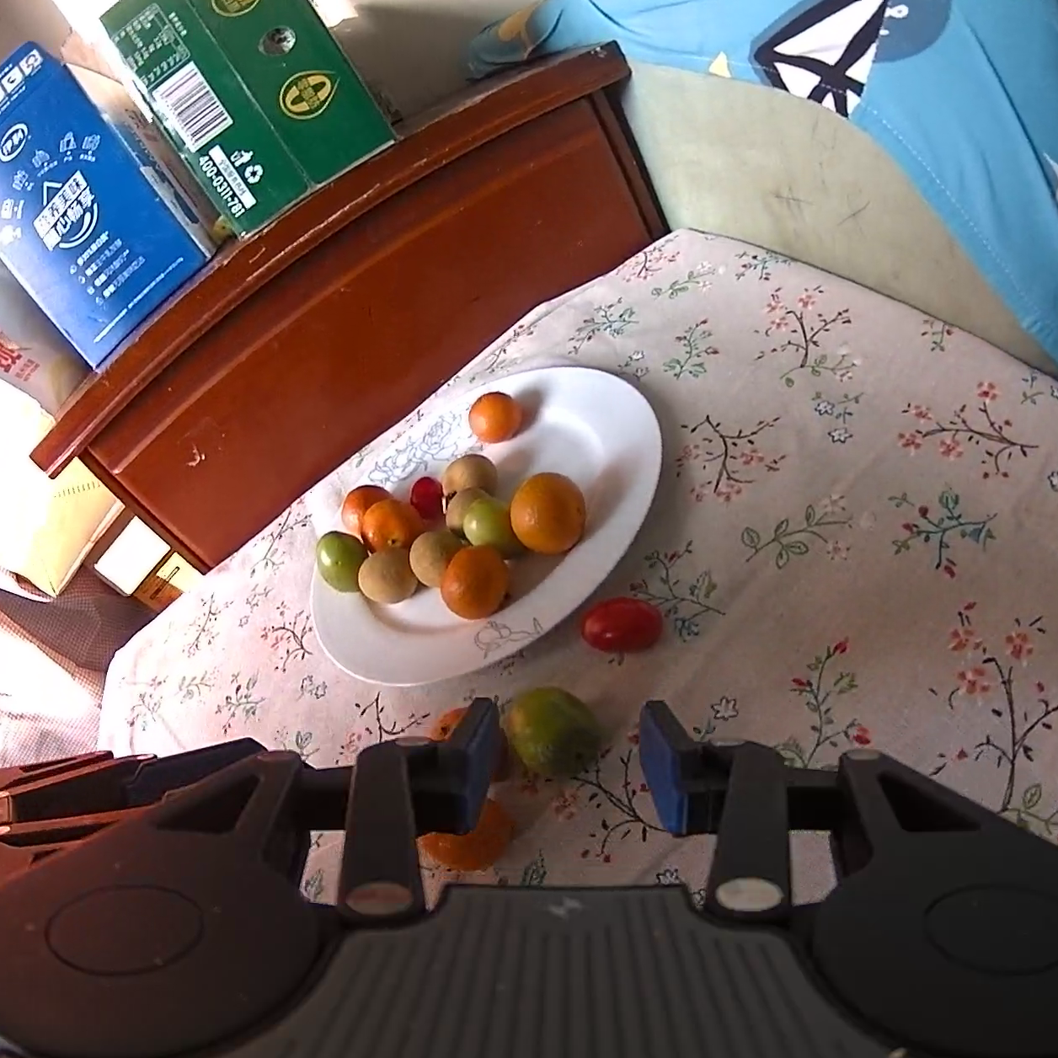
Q: Seen from the wrist camera, is moving the green carton seen at [261, 102] toward the red tomato seen at [621, 624] a move to the right or to the left?
A: right
Q: Going by the photo, to move the green carton seen at [261, 102] to where the white plate seen at [623, 439] is, would you go right or left?
A: right
Q: Quick one: in the image, is the green fruit seen at [552, 729] down or up from the white plate seen at [623, 439]?
A: down
